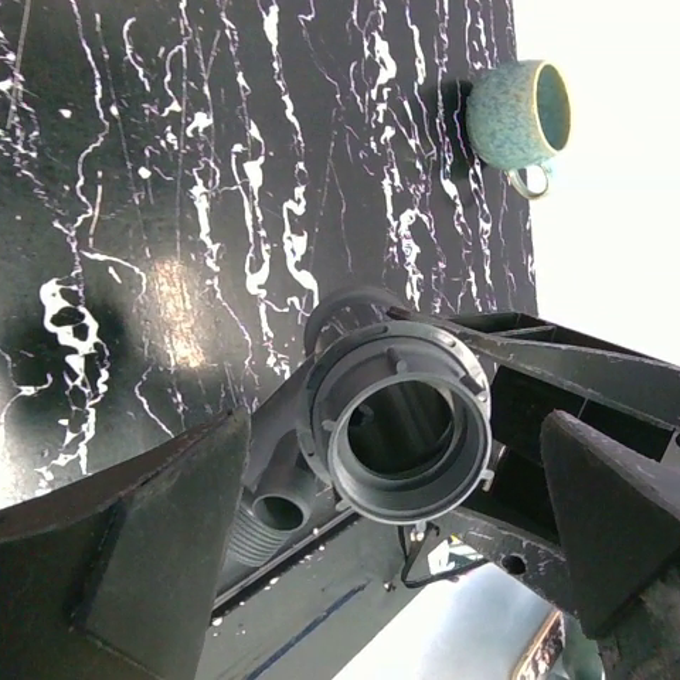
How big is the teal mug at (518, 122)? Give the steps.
Physical span ≈ 13.4 cm
Edges: (518, 61), (518, 190)
Apparent span = 190 - 61 = 129 px
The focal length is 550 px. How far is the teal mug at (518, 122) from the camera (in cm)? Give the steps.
Depth = focal length · physical span / apparent span = 550 · 13.4 / 129 = 57.1 cm
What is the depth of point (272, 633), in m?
0.417
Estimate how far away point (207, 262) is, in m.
0.365
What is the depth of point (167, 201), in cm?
34.1
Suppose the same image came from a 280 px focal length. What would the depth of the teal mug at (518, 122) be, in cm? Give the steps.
Depth = focal length · physical span / apparent span = 280 · 13.4 / 129 = 29.1 cm
